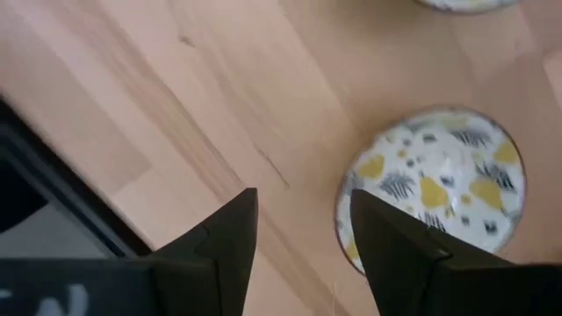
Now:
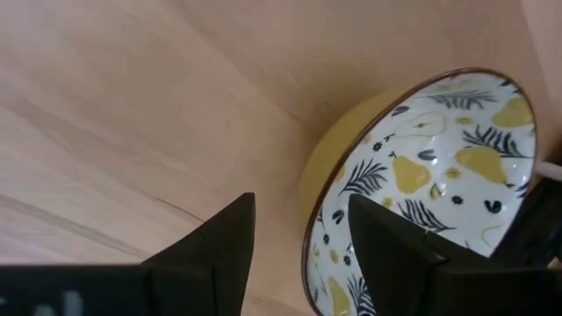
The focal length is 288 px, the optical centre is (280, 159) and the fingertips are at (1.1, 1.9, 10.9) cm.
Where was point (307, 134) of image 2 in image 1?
[358, 136]
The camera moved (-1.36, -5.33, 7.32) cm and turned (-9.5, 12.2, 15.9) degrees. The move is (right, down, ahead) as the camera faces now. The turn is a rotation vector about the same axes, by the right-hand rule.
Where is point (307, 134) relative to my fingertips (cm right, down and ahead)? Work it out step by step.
Match in image 1: (358, 136)
Lens distortion: small
Corrected for the turn = (358, 136) rotated by (9.5, -12.2, -15.9) degrees = (281, 76)
Shift in y = 76 - 134 = -58 px
Pixels from centre = 76 - 159 = -83 px
Depth = (focal length * move down - pixels from centre * move ahead) / shift = (288 * (-5.33) - (-83) * 7.32) / (-58) = (-1535.04 - (-607.56)) / (-58) = -927.48 / (-58) = 16.0 cm
Right of the camera = (x - centre x) * depth / focal length = (307 - 280) * 16.0 / 288 = 1.5 cm
Down from the camera = (y - centre y) * depth / focal length = (134 - 159) * 16.0 / 288 = -1.4 cm
Offset = (right, down, depth) - fingertips = (1.5, -1.4, 16.0) - (1.1, 1.9, 10.9) = (0.4, -3.3, 5.1) cm
Between the fingers? no
